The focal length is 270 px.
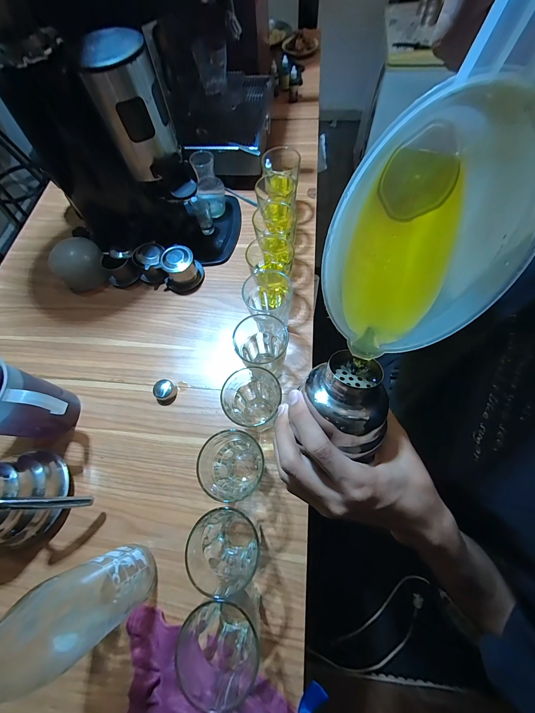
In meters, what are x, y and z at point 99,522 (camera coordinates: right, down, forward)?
(-0.281, 0.277, 0.453)

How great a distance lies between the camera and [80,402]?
540mm

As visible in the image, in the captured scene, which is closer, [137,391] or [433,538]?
[433,538]

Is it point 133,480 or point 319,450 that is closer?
point 319,450

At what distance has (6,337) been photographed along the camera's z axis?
61.0 cm

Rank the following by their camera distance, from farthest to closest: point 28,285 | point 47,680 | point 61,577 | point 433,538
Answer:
point 28,285 → point 61,577 → point 47,680 → point 433,538

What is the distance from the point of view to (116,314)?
619 millimetres

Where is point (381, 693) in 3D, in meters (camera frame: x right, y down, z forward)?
(0.427, 1.258, 1.011)

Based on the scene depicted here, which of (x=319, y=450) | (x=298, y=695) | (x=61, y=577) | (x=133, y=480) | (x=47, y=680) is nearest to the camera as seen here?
(x=319, y=450)

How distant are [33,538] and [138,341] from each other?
374 mm

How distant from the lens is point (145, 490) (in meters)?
0.469

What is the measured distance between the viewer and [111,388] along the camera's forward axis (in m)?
0.546

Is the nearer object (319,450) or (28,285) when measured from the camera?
(319,450)

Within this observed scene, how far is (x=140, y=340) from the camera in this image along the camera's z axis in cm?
58.9

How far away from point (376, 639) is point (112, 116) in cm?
188.2

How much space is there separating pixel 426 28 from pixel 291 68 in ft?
4.177

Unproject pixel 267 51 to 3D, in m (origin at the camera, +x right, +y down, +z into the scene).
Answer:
(-0.001, -1.122, 0.999)

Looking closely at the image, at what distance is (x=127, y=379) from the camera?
552 millimetres

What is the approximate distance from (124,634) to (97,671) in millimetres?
52

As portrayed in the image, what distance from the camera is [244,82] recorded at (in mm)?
798

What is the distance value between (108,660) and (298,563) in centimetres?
29.9

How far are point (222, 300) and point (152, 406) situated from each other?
0.269m

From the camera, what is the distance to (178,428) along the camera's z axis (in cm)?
50.6
